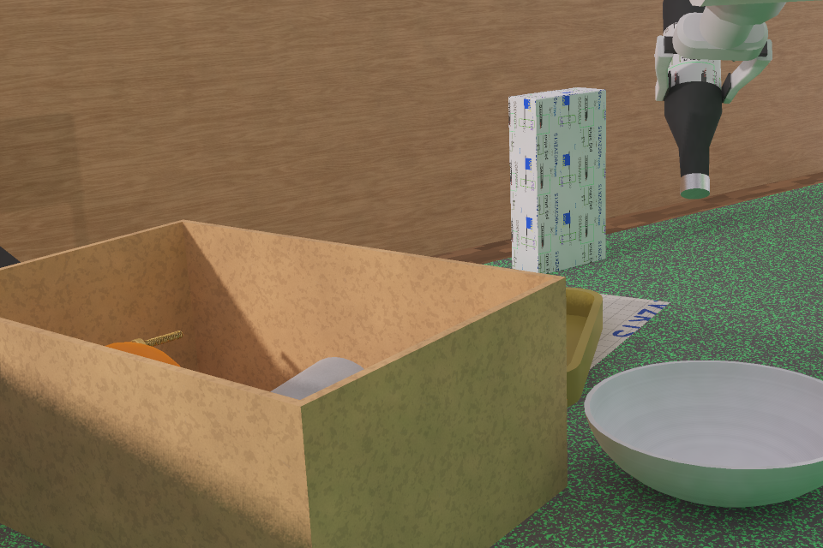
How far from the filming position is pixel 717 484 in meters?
0.52

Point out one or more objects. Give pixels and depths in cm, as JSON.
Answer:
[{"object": "box", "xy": [557, 179], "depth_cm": 97.6}, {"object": "bowl", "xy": [713, 430], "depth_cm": 62.9}]

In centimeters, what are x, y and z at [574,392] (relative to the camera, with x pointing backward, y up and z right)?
(-69.4, -7.7, 10.6)

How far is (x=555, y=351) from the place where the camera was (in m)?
0.56

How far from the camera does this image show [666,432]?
2.058 ft

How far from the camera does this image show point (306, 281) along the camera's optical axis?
0.67 metres

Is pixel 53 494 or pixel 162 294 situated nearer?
pixel 53 494

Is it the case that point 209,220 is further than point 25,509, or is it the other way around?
point 209,220

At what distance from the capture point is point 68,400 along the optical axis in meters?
0.50

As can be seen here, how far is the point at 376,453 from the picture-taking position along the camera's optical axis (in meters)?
0.44

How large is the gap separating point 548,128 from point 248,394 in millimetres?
596

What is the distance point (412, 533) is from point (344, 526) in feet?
0.17

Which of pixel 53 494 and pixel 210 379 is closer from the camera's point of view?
pixel 210 379

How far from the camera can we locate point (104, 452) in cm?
49.5

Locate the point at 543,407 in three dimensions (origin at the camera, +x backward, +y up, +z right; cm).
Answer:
(-55.2, -6.9, 6.8)

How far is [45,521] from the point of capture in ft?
1.79

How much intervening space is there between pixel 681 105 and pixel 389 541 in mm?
783
